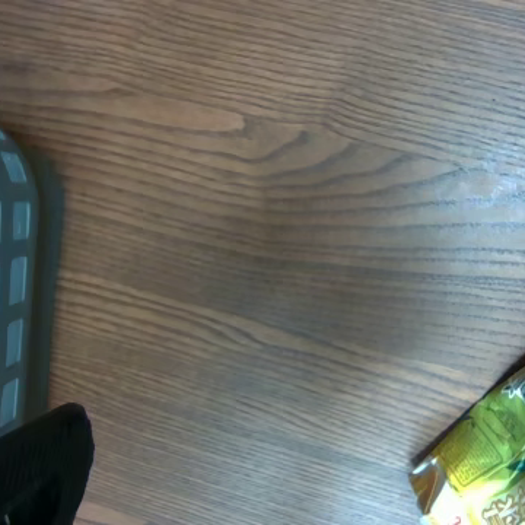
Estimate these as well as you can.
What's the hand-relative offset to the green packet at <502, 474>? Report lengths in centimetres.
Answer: right by 9.4 centimeters; down by 14.4 centimeters; forward by 10.9 centimeters
